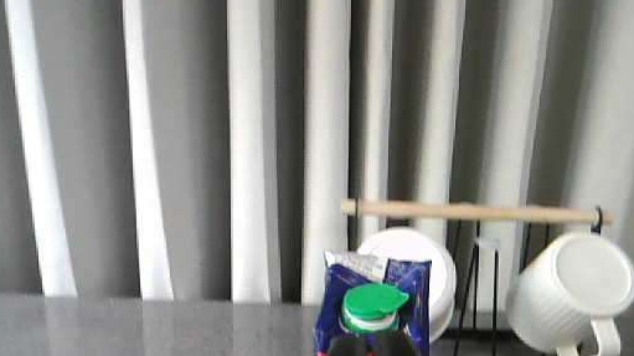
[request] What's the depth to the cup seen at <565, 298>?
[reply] The cup seen at <565, 298> lies at roughly 47.6 cm from the camera.
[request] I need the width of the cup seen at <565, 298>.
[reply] Measured across, the cup seen at <565, 298> comes to 11.7 cm.
